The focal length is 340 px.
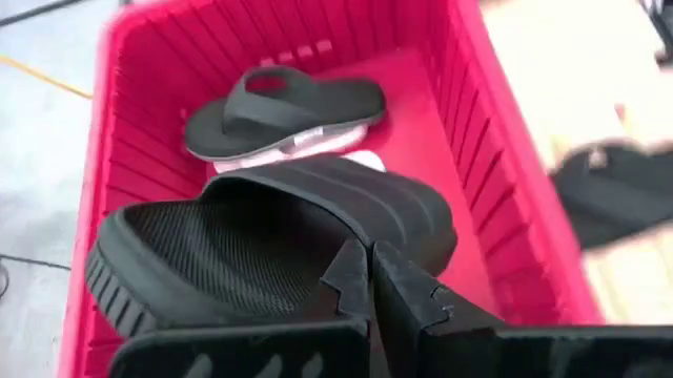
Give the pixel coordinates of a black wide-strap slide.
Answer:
[264,236]

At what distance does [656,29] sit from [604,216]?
1.022 feet

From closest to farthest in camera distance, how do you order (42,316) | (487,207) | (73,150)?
(487,207) → (42,316) → (73,150)

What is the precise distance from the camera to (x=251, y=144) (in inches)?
18.48

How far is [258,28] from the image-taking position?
48.0cm

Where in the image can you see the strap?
[363, 201]

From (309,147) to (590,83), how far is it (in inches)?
16.35

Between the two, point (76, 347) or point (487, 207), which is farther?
point (487, 207)

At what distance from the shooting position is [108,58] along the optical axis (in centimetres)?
42.2

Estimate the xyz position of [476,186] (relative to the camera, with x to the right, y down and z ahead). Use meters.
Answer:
(0.160, -0.008, 0.395)

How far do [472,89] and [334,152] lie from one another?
0.756ft

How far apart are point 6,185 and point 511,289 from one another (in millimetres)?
2866

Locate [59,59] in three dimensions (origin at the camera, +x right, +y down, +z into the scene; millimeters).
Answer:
(-2036, -977, 2449)

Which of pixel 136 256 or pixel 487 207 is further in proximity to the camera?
pixel 487 207

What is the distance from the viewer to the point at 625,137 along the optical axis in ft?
1.468

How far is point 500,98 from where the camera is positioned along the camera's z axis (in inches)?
11.37

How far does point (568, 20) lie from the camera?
0.523 meters

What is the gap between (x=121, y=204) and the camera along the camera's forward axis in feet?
1.211

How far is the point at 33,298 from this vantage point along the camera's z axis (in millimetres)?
1764
